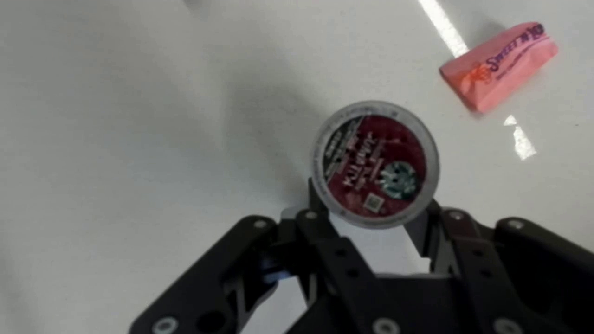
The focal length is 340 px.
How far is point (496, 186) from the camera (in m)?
0.174
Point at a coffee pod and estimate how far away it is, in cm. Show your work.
Location: (375, 164)
Edges: (375, 101), (375, 228)
Span in pixels = 228 - 101 = 127 px
Real span ≈ 4.7 cm
Distance from the camera = focal length × real span / span in pixels = 340 × 4.7 / 127 = 12.6 cm
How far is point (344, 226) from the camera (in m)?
0.176
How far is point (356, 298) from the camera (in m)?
0.078
